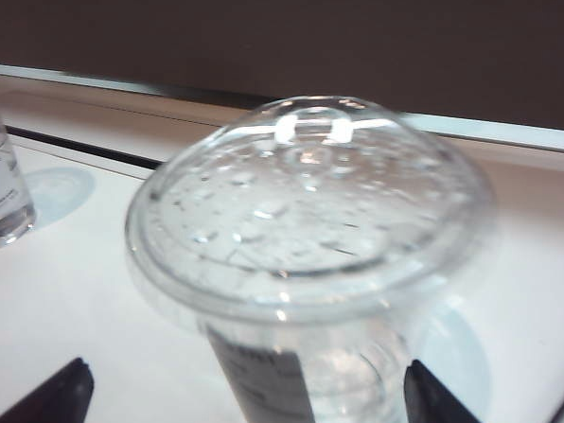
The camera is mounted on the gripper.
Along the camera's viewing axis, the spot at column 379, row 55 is 34.3cm out.
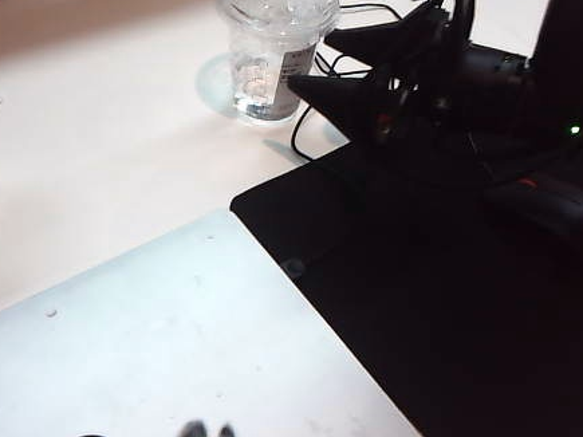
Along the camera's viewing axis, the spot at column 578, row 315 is 43.9cm out.
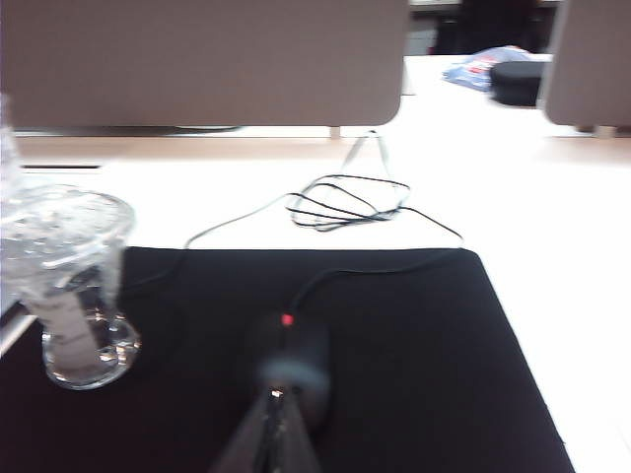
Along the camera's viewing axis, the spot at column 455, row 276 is 38.0cm out.
